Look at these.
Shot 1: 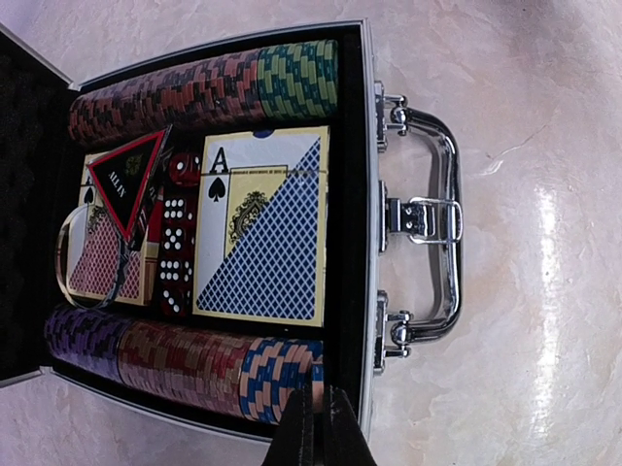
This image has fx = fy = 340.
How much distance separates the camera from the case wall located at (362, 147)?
14.0 centimeters.
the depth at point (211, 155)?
16.4 centimeters.
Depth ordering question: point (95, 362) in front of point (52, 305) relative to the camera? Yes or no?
Yes.
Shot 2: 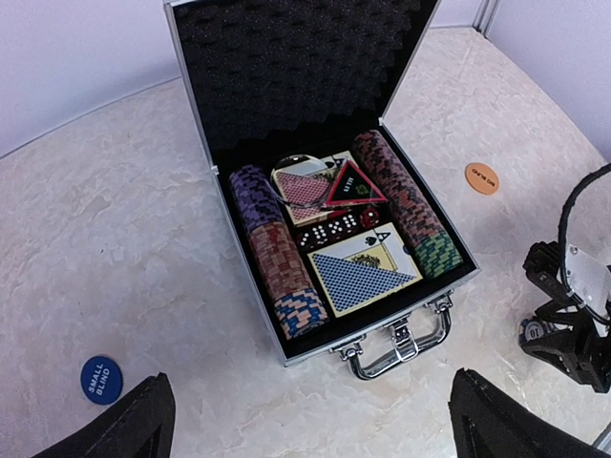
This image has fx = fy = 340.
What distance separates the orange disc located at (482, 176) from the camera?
38.7 centimeters.
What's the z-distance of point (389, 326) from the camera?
27.8 centimeters.
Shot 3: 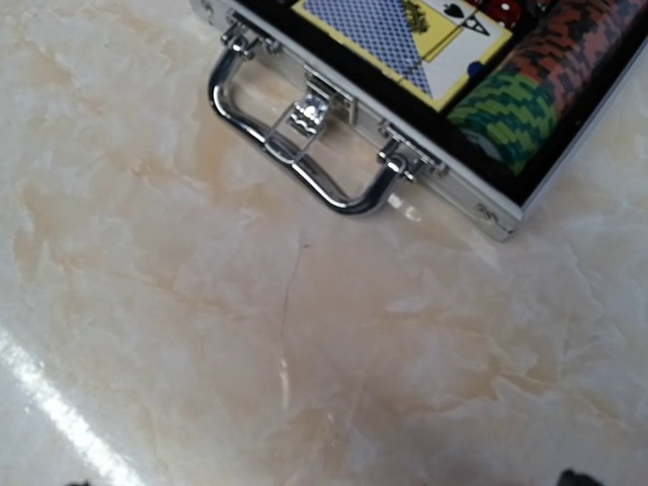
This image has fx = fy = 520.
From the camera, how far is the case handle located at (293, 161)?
22.7 centimeters.
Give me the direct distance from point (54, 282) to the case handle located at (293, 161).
12.4 centimeters.
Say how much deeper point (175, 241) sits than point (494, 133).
3.4 centimeters.
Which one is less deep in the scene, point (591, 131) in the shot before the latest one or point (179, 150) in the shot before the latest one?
Point (179, 150) in the shot before the latest one.
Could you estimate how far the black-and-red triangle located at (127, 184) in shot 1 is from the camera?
16.3 centimeters.
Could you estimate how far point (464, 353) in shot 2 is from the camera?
28.8 centimeters.
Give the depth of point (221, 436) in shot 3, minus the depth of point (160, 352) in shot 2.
-7.6 centimeters.
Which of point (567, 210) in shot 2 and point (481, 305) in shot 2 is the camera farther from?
Point (481, 305) in shot 2.
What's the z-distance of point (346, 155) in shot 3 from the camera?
24.2 centimeters.
